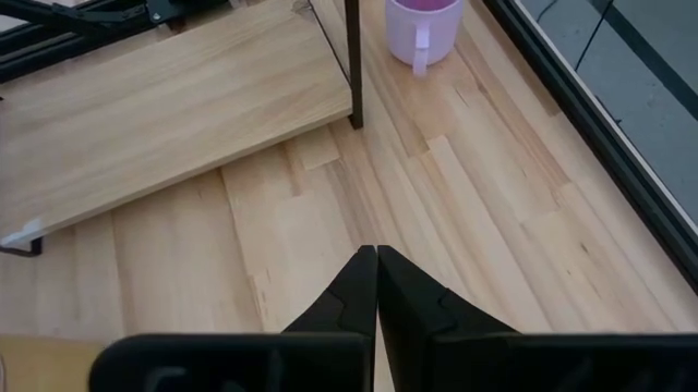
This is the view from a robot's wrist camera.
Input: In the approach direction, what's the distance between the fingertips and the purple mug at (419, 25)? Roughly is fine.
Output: 30 centimeters
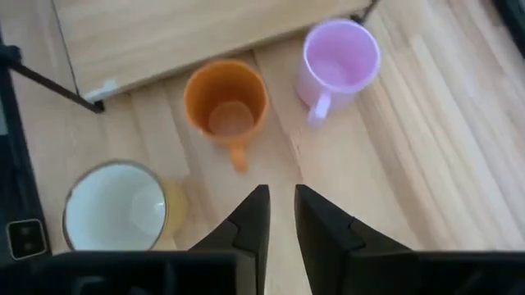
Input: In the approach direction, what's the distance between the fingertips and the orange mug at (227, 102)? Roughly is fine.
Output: 27 centimeters
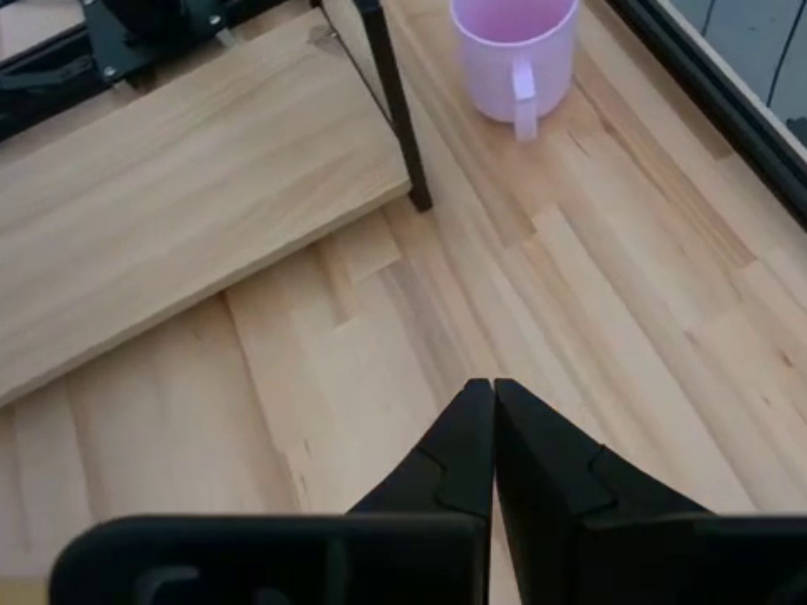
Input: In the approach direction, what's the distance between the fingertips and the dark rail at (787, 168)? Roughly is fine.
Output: 29 centimeters
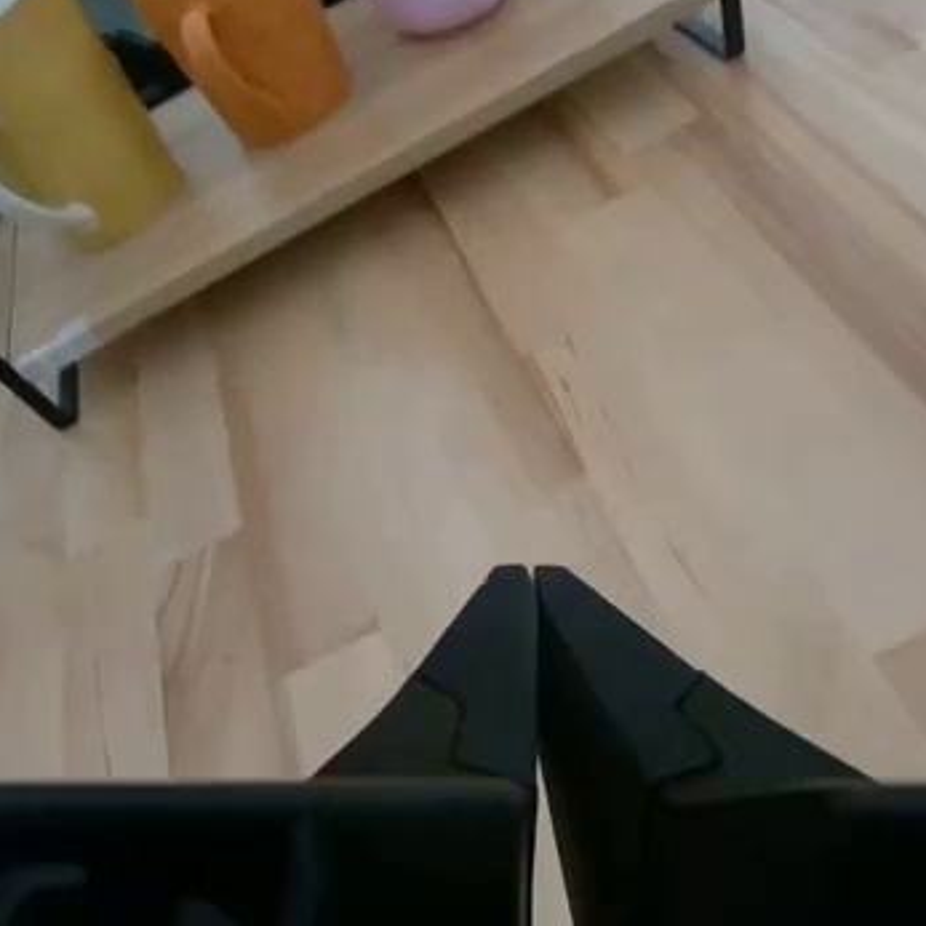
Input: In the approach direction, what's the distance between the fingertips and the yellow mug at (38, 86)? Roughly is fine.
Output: 34 centimeters
